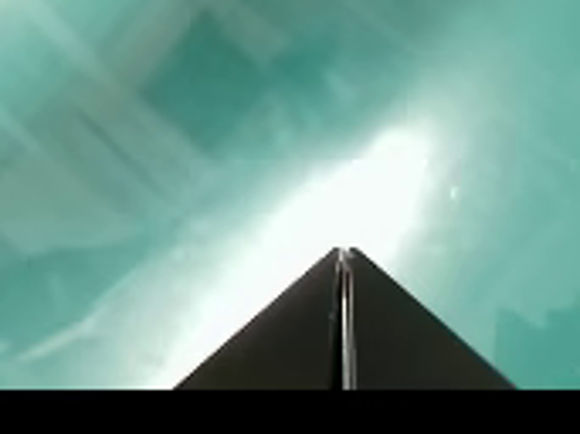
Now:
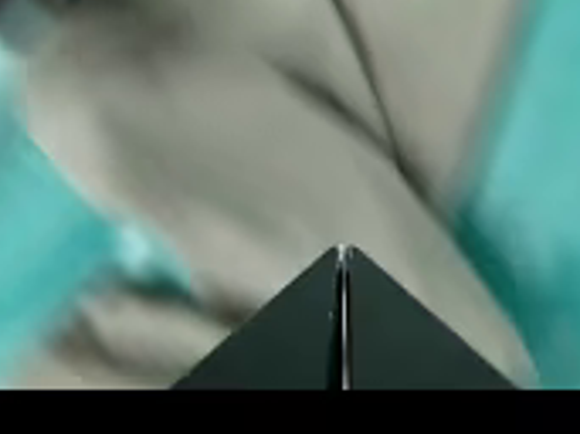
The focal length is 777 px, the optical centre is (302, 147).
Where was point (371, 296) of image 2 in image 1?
on the gripper
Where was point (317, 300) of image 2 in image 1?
on the gripper
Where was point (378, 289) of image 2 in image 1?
on the gripper
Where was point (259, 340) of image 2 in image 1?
on the gripper
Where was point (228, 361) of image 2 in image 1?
on the gripper
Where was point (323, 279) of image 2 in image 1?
on the gripper
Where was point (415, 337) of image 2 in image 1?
on the gripper
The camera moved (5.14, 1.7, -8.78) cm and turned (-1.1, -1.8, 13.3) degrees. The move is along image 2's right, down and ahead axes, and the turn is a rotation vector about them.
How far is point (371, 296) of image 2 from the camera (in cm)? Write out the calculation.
In image 1: it moves with the camera, so can't triangulate
Depth by eye ≈ 13.8 cm
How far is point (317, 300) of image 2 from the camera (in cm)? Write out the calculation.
In image 1: it moves with the camera, so can't triangulate
Depth by eye ≈ 13.7 cm
